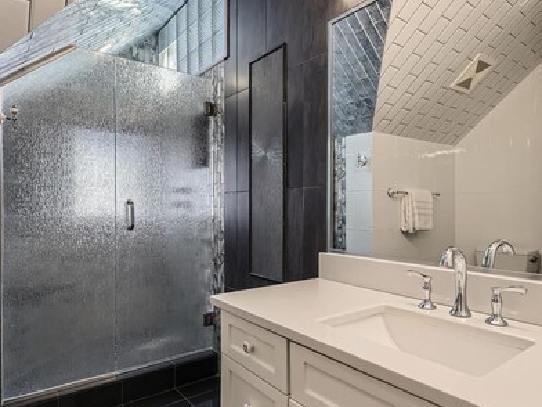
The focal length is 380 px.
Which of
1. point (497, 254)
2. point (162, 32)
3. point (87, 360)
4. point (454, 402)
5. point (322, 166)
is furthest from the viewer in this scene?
point (162, 32)

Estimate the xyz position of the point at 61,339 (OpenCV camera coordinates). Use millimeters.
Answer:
(-1051, 687, 1899)

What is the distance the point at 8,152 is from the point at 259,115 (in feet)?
3.95

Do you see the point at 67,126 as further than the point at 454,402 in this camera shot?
Yes

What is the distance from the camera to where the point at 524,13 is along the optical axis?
1.05m

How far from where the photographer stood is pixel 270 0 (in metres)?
1.99

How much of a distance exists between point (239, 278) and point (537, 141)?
161 cm

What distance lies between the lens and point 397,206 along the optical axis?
1382mm

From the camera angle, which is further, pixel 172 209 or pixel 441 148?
pixel 172 209

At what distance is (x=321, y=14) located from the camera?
169 cm

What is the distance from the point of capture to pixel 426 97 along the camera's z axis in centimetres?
133

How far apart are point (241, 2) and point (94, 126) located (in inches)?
43.5

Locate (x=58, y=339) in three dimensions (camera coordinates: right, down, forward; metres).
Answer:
(-1.06, 0.68, 1.89)

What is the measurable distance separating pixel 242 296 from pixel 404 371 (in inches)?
26.7

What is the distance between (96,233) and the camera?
200 centimetres

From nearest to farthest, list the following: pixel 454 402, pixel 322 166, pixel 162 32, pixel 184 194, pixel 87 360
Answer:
pixel 454 402 → pixel 322 166 → pixel 87 360 → pixel 184 194 → pixel 162 32

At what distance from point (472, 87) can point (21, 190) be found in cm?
192

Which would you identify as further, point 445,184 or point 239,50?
point 239,50

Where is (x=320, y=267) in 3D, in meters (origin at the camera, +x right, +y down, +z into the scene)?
(0.21, 0.28, 1.62)

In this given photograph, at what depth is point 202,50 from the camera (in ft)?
8.69

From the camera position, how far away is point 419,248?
4.27 ft

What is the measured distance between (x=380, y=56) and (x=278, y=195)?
79cm

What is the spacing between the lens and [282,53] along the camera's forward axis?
1883mm
